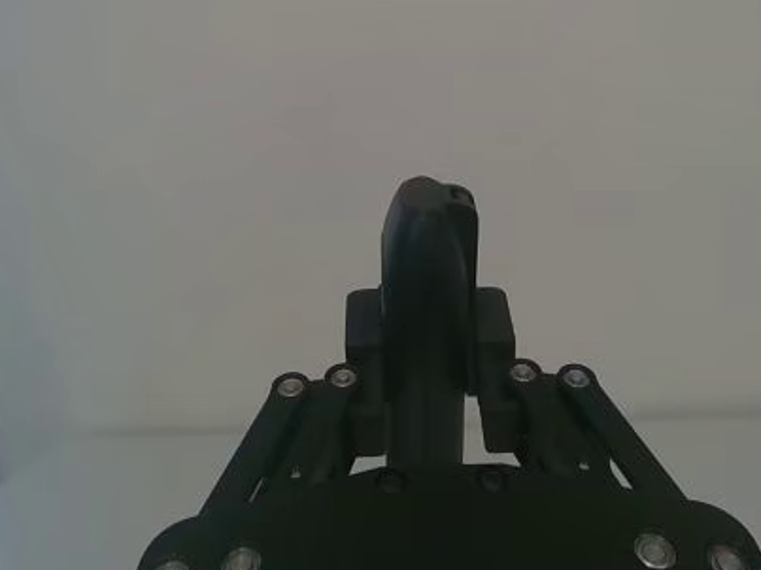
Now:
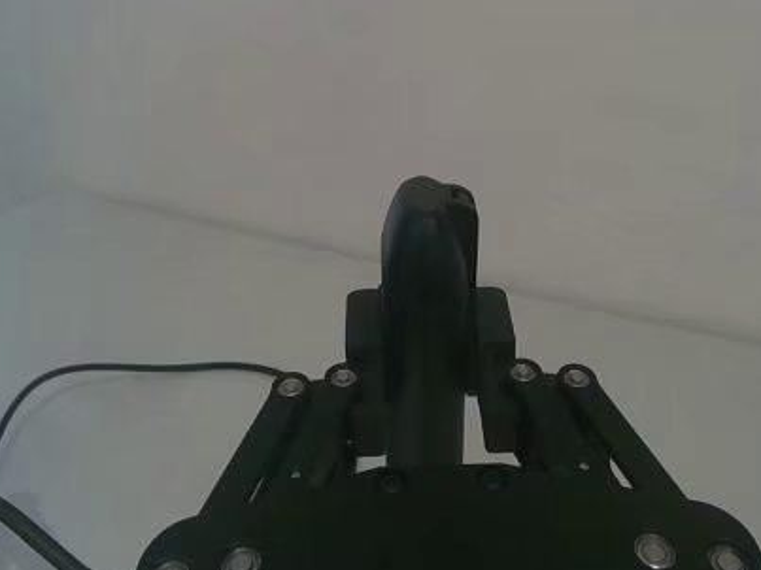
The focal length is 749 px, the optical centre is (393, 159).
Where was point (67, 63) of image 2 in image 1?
[58, 297]
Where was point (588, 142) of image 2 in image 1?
[556, 244]
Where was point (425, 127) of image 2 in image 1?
hidden
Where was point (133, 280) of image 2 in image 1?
[156, 496]
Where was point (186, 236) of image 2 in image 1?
[202, 440]
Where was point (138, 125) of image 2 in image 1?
[136, 340]
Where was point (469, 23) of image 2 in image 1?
[416, 164]
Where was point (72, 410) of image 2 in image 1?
out of view
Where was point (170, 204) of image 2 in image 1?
[182, 412]
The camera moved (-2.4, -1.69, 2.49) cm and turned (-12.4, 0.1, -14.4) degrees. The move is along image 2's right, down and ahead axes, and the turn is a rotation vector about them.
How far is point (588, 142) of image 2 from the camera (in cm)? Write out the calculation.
Match in image 1: (556, 244)
Lens distortion: small
With the camera's turn undone = (556, 244) rotated by (12.4, -0.1, 14.4) degrees = (548, 121)
Parallax in x = 548 − 588 = -40 px
Pixels from centre = 548 − 393 = 155 px
Depth = (focal length × move right − pixels from centre × move ahead) ÷ parallax = (749 × (-2.4) − 155 × 2.49) ÷ (-40) = (-1797.6 − 385.95) ÷ (-40) = -2183.55 ÷ (-40) = 54.6 cm
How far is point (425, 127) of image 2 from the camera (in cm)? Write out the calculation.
Match in image 1: hidden, so can't triangulate
Depth ≈ 59.8 cm
